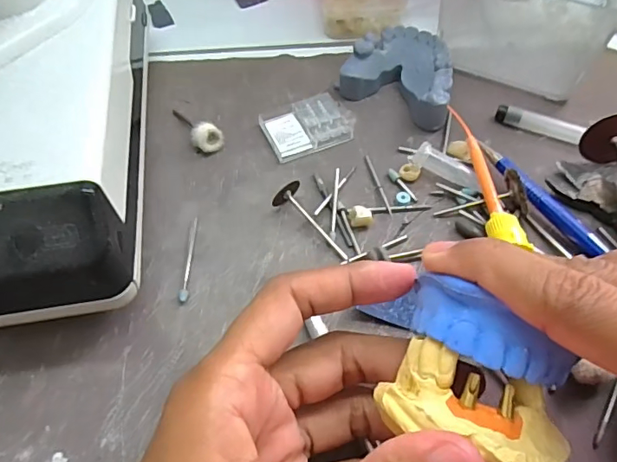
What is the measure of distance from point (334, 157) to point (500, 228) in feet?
0.31

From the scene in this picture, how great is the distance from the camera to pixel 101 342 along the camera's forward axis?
0.715 feet

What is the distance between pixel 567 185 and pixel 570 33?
0.253ft

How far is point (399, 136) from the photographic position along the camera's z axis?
0.926ft

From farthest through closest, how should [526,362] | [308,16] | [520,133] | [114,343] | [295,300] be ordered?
[308,16]
[520,133]
[114,343]
[295,300]
[526,362]

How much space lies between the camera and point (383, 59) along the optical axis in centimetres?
29.5

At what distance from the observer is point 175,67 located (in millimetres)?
315

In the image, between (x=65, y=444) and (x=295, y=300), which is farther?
(x=65, y=444)

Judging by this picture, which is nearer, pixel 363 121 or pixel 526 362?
pixel 526 362

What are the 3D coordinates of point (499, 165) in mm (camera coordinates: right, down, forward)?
(97, -33, 257)

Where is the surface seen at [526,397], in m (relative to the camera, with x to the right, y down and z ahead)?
(0.063, 0.048, 0.147)

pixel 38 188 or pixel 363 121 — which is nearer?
pixel 38 188

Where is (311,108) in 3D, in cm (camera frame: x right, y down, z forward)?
(0.2, -7.0, 28.7)

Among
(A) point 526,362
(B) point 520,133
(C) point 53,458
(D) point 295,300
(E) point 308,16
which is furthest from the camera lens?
(E) point 308,16

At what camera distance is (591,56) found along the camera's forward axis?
0.27 metres

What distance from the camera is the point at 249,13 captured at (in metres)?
0.36

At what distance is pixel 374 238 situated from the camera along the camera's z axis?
0.25 meters

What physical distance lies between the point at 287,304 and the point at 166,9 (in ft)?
0.92

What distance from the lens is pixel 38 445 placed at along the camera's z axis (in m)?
0.20

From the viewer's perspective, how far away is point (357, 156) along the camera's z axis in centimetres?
27.3

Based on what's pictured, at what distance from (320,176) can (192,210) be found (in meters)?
0.07

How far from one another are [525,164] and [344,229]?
0.11 m

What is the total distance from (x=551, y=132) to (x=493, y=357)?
7.18 inches
